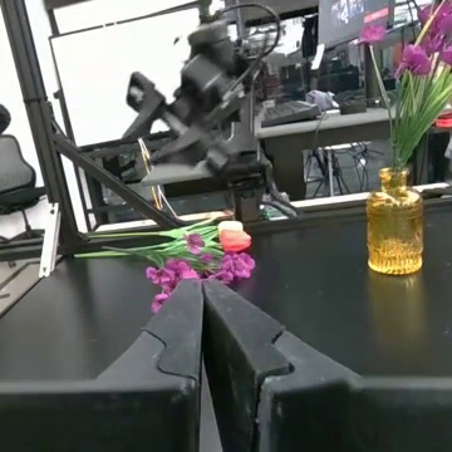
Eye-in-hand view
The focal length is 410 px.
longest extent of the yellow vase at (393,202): 5 in
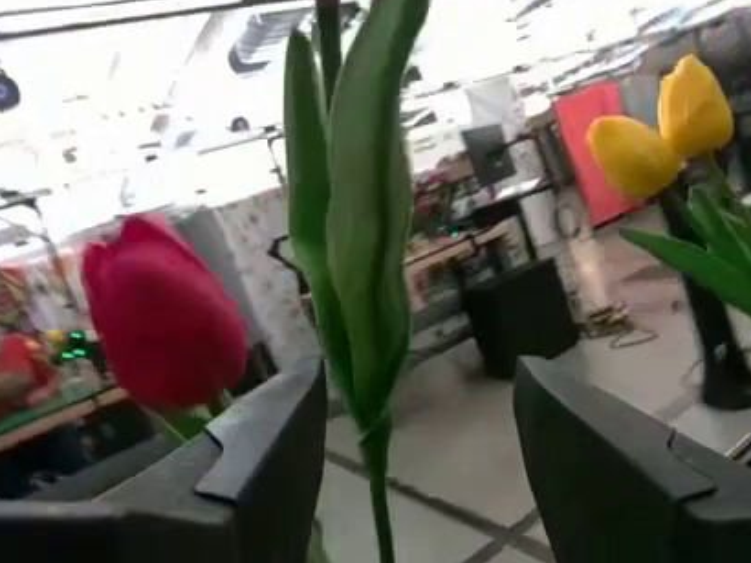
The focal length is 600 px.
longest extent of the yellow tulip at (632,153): 2 in
